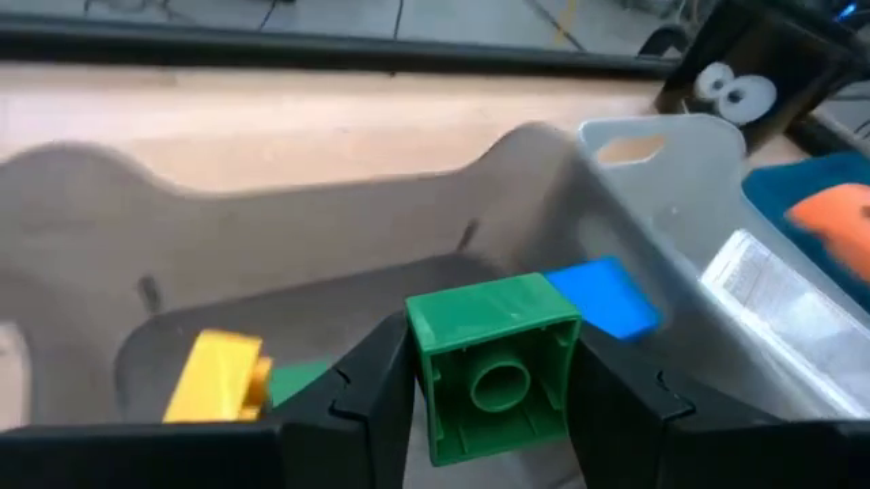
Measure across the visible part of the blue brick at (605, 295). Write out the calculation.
Real size ≈ 3.3 cm
Opposite edges: (578, 265), (641, 333)
Size in pixels = sqrt((641 - 578)^2 + (333 - 265)^2) = 93 px
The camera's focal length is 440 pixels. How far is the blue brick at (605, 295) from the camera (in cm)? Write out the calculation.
Depth = focal length * real size / size in pixels = 440 * 3.3 / 93 = 15.6 cm
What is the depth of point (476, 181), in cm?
21.2
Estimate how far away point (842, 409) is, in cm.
17.7
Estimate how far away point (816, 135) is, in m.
0.51
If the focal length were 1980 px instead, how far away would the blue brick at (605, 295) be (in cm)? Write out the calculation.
Depth = focal length * real size / size in pixels = 1980 * 3.3 / 93 = 70.3 cm
